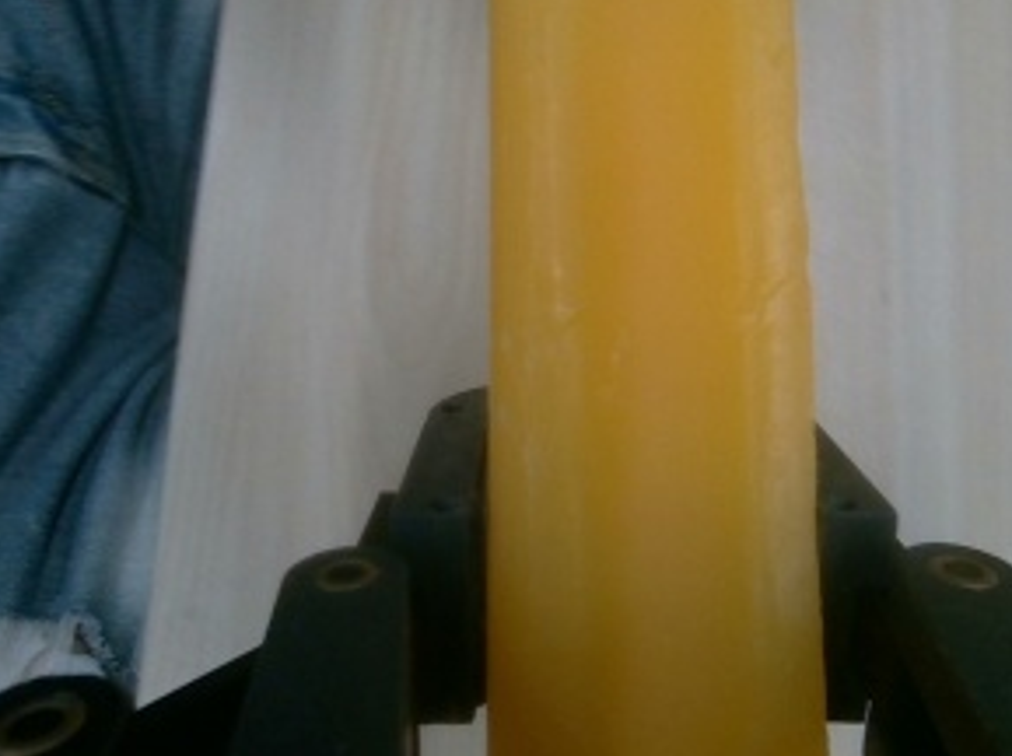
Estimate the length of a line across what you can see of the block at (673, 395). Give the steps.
Real span ~ 3.2 cm
Edge pixels: (488, 395), (810, 395)
Span in pixels = 810 - 488 = 322 px
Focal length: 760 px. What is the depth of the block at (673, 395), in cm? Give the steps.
Depth = focal length * real span / span in pixels = 760 * 3.2 / 322 = 7.6 cm
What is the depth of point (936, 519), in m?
0.192
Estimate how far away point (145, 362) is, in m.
0.264
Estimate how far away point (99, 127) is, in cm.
28.0
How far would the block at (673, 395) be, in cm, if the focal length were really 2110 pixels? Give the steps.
Depth = focal length * real span / span in pixels = 2110 * 3.2 / 322 = 21.0 cm
